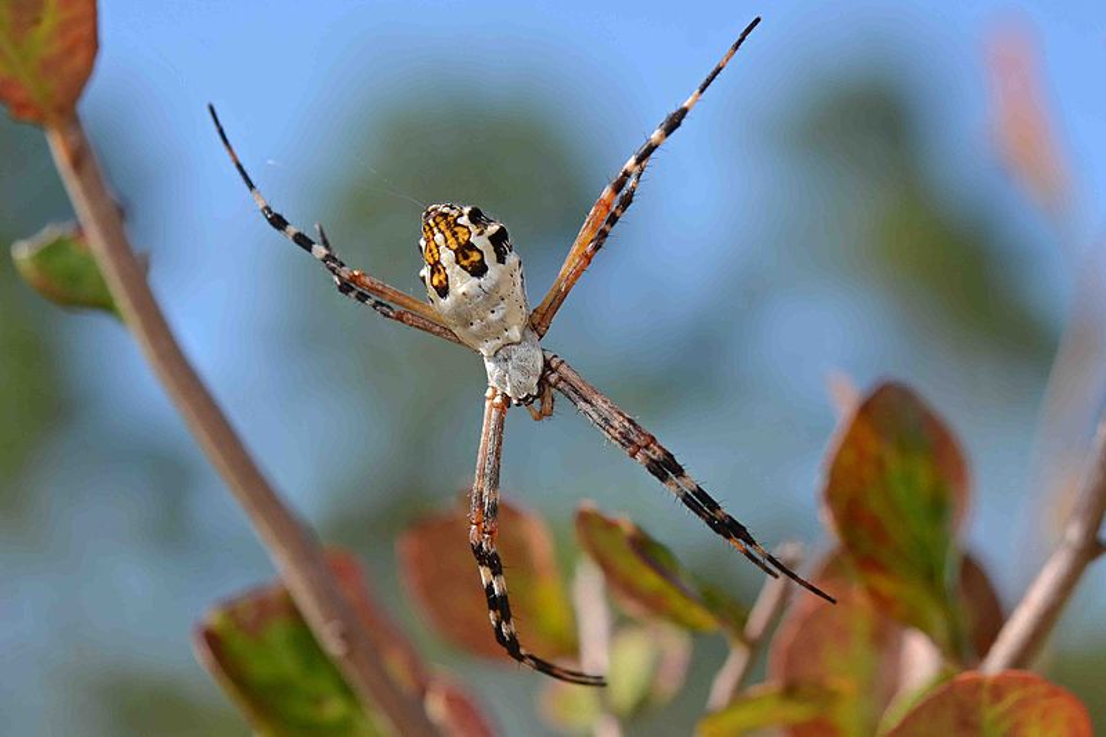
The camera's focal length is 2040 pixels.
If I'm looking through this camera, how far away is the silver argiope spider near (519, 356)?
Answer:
approximately 124 mm
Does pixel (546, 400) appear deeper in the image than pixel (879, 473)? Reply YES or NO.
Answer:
YES
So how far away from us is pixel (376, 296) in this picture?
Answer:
approximately 120 mm
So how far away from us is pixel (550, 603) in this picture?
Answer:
approximately 103 mm
